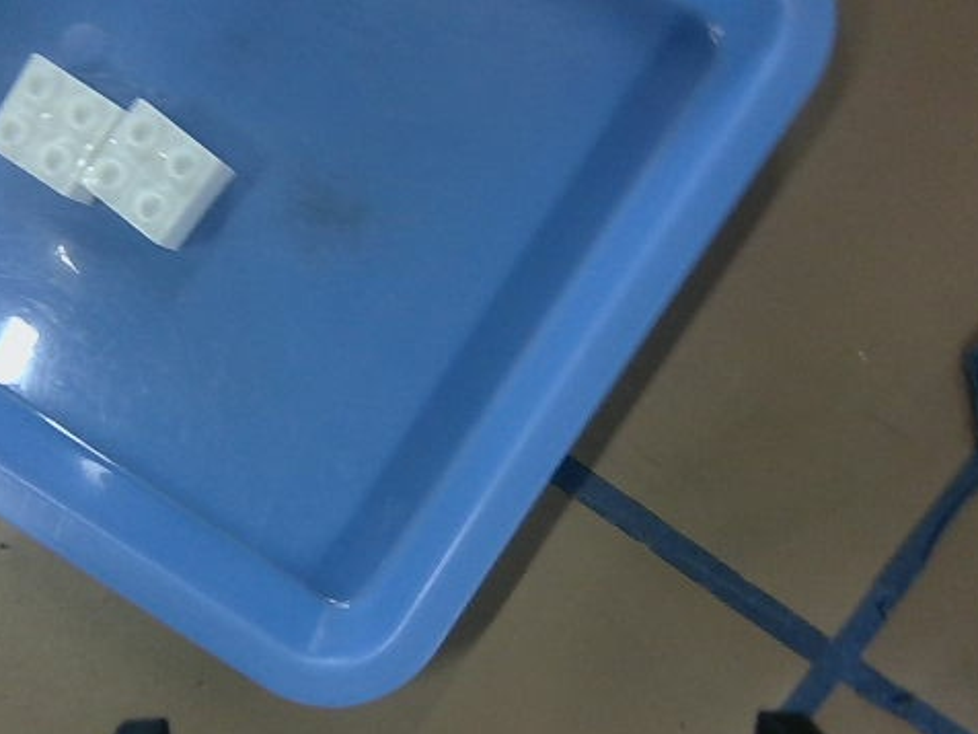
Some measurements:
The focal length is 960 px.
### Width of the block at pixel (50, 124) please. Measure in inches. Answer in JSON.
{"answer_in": 1.3}

